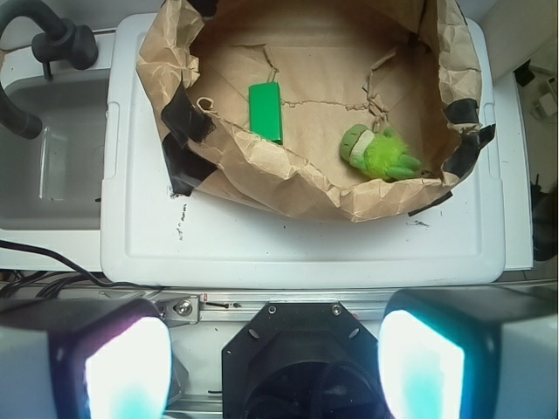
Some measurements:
Question: The green animal at column 381, row 151 or the surface at column 302, row 73: which one is nearer the camera?
Answer: the green animal at column 381, row 151

Question: How long would a straight line from the surface at column 507, row 87 to the green animal at column 381, row 151 be? (in cm)
Answer: 18.4 cm

Question: Depth estimate for the surface at column 142, row 170, please. (in cm)
Answer: 28.9 cm

Question: Could you work out the distance between the surface at column 213, row 220 and the surface at column 456, row 61? (in cm)
Answer: 23.8 cm

Question: what depth is the surface at column 213, row 220 at
(in cm)
Answer: 28.3 cm

